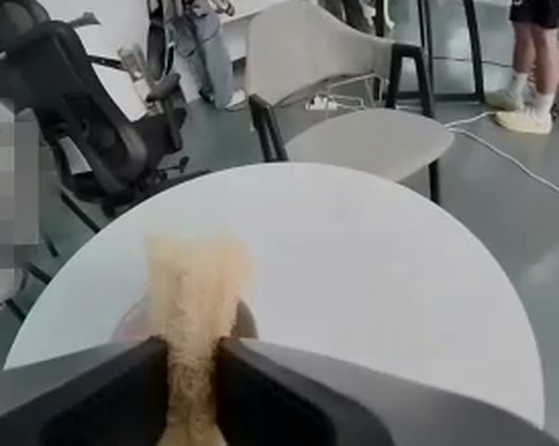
the spot at pixel (x=347, y=255)-the white chair seen at (x=331, y=76) closer to camera	spot at pixel (x=347, y=255)
the spot at pixel (x=451, y=21)-the spot at pixel (x=58, y=9) closer to camera	spot at pixel (x=58, y=9)
the spot at pixel (x=215, y=62)-the spot at pixel (x=374, y=251) closer to camera	spot at pixel (x=374, y=251)
Distance (the white chair seen at (x=331, y=76), the spot at pixel (x=96, y=21)) (feet)	5.5
the spot at pixel (x=96, y=21) z-depth (feet)	5.0
